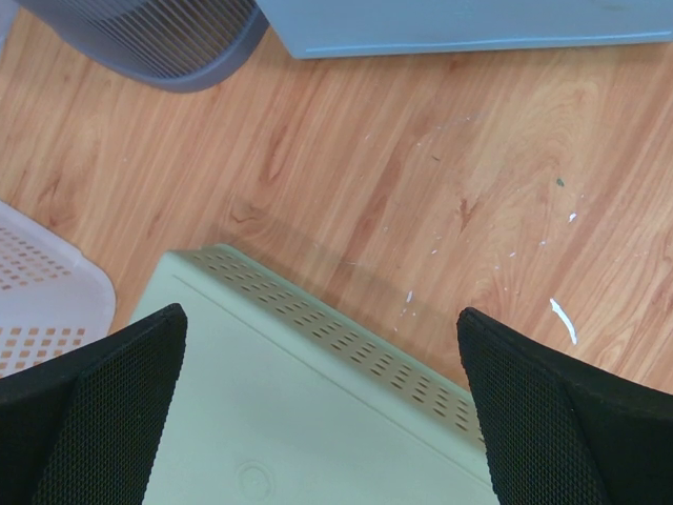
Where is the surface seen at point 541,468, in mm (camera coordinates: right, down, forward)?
(42, 44, 93)

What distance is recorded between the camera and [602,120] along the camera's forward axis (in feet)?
1.038

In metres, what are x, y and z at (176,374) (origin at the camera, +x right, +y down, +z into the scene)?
(-0.050, 0.038, 0.138)

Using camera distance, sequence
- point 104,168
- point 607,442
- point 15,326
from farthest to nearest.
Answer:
point 104,168, point 15,326, point 607,442

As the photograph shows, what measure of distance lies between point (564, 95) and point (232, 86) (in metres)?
0.262

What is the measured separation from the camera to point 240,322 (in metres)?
0.288

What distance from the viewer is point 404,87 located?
1.159 ft

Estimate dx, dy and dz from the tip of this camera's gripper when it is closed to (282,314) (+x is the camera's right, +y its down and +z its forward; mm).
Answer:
(-31, 21, 150)

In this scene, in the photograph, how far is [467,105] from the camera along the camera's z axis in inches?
13.40

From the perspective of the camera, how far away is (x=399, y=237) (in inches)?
13.72

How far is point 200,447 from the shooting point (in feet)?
0.953

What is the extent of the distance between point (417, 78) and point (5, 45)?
433 mm

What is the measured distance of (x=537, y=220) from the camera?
1.061 feet

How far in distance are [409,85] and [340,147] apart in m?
0.071

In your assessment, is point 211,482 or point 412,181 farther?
point 412,181

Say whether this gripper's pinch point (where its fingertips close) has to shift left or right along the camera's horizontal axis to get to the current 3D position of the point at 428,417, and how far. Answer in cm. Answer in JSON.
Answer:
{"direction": "right", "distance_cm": 5.7}

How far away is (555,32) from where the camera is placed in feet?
0.908

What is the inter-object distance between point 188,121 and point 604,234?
13.50 inches

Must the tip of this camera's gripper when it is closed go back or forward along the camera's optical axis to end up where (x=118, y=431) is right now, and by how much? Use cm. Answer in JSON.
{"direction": "back", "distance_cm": 5.1}

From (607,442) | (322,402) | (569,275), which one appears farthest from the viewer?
(569,275)

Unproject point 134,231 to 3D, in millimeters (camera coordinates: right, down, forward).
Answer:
(-186, -19, 411)

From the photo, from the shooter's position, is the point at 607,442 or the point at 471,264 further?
the point at 471,264

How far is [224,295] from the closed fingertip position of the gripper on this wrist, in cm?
15.8

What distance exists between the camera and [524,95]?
33.0cm

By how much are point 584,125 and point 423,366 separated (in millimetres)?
204

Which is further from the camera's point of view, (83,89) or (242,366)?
(83,89)

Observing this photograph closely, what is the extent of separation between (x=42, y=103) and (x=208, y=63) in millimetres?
201
